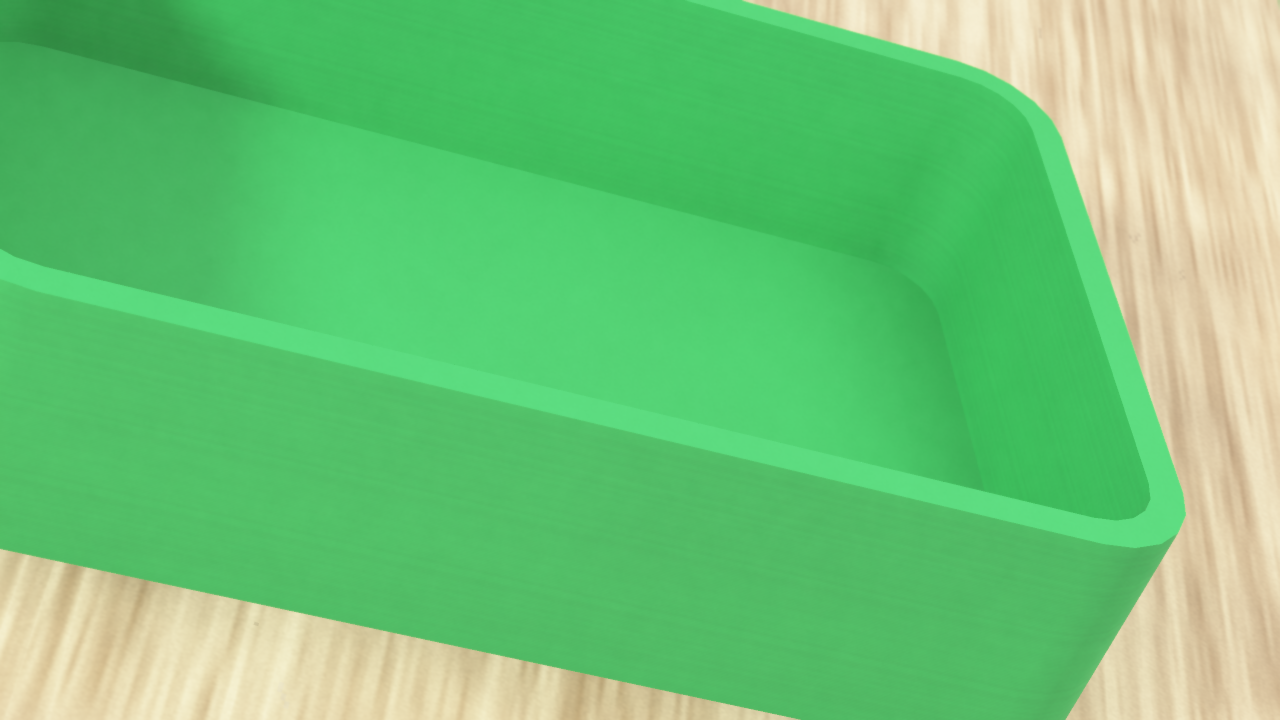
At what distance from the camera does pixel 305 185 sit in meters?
0.51

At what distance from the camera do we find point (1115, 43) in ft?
2.19

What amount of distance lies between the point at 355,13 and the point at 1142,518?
0.16 meters

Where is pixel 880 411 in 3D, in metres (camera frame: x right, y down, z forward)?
(0.041, 0.009, 0.515)

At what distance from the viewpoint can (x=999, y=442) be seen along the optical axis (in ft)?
1.66

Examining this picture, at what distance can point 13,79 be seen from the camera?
1.644ft

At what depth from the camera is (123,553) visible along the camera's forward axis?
41.8 centimetres

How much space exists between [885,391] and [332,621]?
0.424 feet

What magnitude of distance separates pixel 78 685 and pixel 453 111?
0.16 m

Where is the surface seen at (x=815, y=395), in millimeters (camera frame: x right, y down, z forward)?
(30, 6, 511)

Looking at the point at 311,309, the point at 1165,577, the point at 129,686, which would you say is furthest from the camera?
the point at 1165,577

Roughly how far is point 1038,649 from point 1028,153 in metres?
0.11

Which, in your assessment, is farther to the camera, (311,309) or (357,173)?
(357,173)

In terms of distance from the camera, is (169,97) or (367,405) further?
(169,97)

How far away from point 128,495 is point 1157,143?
29.4 centimetres

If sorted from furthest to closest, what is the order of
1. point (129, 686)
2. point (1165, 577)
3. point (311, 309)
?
point (1165, 577), point (311, 309), point (129, 686)

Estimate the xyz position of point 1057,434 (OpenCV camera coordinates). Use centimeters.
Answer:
(6.7, 1.2, 48.4)

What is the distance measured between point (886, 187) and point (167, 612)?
0.585 feet

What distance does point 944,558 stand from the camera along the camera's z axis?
43.1 cm

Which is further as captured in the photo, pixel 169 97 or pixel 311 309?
pixel 169 97

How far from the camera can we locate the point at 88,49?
0.51 meters

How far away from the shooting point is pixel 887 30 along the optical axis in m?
0.63

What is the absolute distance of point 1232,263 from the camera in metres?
0.61
